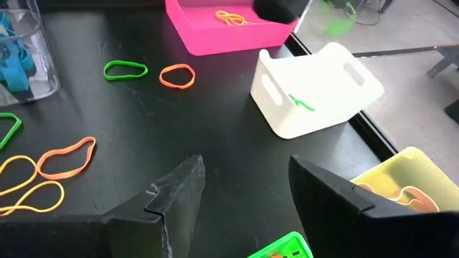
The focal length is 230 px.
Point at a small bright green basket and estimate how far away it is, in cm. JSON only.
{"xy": [290, 246], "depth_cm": 24.1}
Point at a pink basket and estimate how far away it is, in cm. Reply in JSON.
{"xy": [209, 36], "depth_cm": 42.7}
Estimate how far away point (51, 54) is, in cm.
37.8
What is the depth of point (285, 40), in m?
0.531
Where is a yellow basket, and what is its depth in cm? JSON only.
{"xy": [409, 169], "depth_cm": 35.2}
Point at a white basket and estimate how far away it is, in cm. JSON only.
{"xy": [324, 79], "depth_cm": 46.6}
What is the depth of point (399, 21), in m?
3.014
